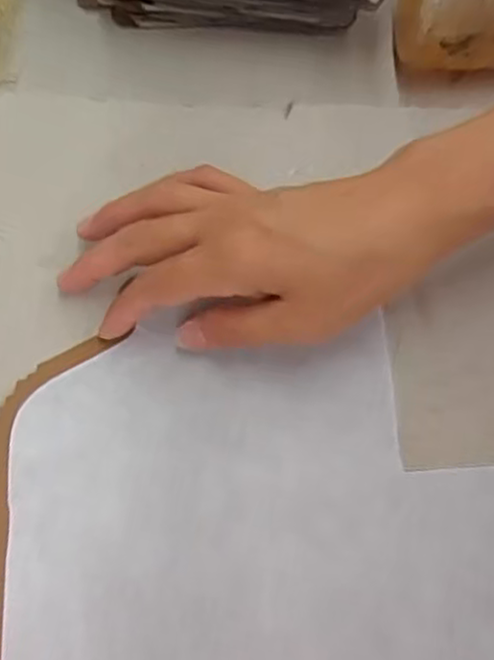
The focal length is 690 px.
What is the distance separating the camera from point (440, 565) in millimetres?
299

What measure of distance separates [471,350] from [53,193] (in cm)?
22.6

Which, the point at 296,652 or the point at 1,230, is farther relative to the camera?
the point at 1,230

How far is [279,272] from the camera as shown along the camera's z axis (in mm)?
289

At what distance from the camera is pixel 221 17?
402 mm

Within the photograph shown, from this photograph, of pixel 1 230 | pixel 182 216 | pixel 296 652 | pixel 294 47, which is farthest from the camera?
pixel 294 47

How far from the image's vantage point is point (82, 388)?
12.86 inches

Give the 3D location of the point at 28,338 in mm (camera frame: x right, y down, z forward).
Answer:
(-109, 4, 338)

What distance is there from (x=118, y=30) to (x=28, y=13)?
2.13 inches

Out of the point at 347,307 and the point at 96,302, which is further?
the point at 96,302

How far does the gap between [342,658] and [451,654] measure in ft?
0.146

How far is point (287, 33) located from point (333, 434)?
9.07 inches

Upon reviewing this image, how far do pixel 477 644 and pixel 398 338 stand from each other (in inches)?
5.50

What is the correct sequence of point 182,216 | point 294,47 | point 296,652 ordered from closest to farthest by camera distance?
point 296,652
point 182,216
point 294,47

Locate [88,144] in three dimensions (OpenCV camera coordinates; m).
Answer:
(-0.086, -0.099, 0.380)

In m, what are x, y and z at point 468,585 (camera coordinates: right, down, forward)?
(0.094, 0.109, 0.296)

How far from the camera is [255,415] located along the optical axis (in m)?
0.327

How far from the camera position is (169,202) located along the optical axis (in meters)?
0.327

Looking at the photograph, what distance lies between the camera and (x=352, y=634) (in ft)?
0.948

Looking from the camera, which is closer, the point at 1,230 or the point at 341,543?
the point at 341,543

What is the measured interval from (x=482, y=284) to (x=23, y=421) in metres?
0.231

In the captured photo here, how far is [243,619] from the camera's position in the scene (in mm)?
292

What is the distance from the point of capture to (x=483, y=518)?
12.16 inches
